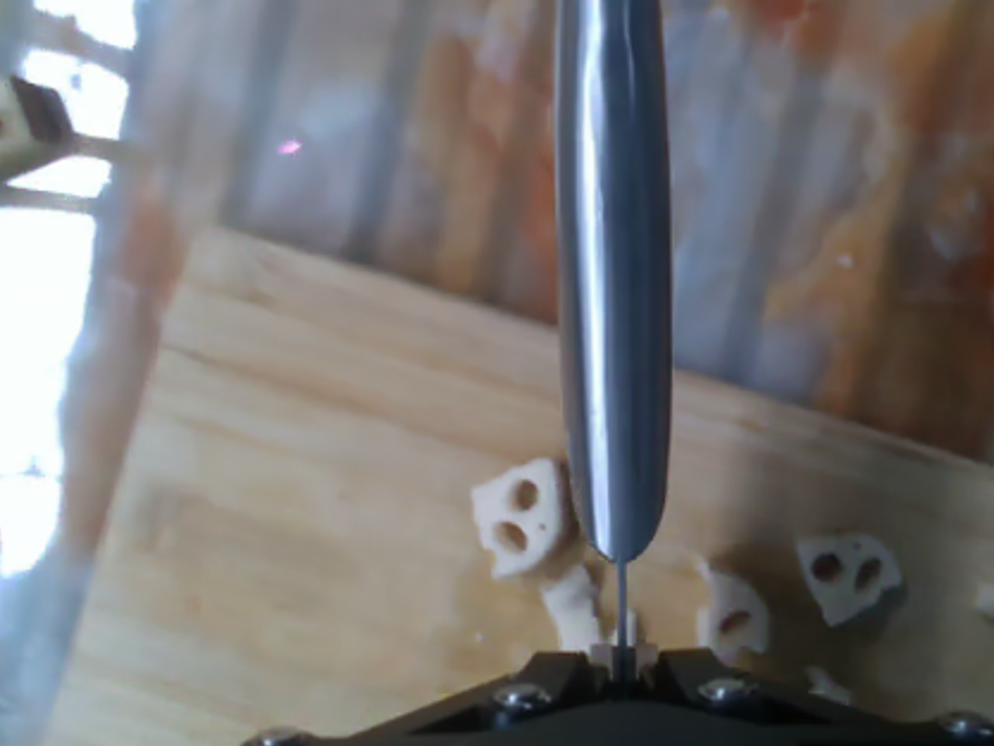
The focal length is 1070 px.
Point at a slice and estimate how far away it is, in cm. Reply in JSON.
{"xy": [852, 570], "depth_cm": 31.0}
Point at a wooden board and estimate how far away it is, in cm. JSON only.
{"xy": [299, 604], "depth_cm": 31.9}
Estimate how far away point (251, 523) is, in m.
0.32
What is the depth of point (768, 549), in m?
0.31
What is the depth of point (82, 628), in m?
0.32
